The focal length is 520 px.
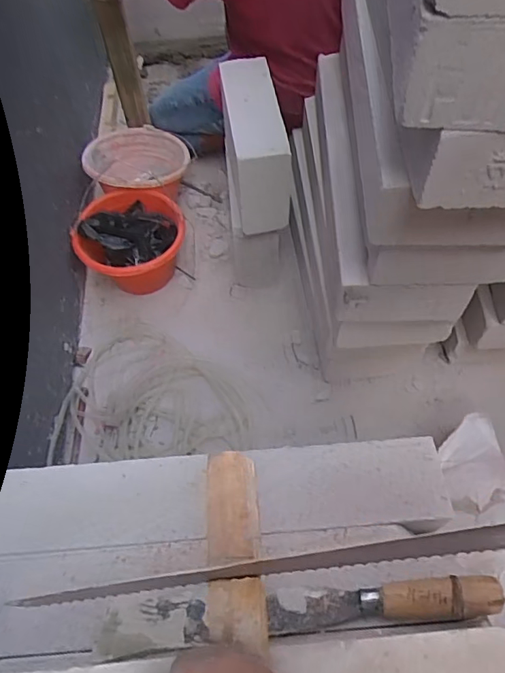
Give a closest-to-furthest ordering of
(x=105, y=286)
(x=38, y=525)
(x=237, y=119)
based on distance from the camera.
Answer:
(x=38, y=525) < (x=237, y=119) < (x=105, y=286)

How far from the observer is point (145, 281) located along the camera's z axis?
1.25m

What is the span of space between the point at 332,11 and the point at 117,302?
0.77 m

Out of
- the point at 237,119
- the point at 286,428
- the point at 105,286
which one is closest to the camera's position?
the point at 237,119

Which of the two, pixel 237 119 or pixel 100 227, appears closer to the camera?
pixel 237 119

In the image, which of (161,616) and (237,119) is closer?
(161,616)

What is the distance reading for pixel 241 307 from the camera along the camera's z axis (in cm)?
121.5

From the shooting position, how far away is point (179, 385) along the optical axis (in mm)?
1098

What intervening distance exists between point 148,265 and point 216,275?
19.9 centimetres

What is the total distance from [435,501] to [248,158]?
642 millimetres

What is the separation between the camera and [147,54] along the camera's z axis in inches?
66.93

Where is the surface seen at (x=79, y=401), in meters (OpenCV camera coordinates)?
(-0.353, 0.132, 1.051)

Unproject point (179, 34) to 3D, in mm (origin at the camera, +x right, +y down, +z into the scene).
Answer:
(-238, -985, 1680)

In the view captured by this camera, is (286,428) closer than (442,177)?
No

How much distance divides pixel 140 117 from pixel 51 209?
387mm

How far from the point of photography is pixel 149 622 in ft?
1.74

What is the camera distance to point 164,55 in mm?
1714

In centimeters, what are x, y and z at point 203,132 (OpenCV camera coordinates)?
(-12.6, -53.1, 133.9)

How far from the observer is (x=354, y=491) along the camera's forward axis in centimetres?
60.6

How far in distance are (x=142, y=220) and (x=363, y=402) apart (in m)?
0.62

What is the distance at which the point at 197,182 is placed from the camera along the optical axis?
1.43 m

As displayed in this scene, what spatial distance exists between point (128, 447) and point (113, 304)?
1.199 feet

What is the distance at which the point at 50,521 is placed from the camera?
58.2 cm
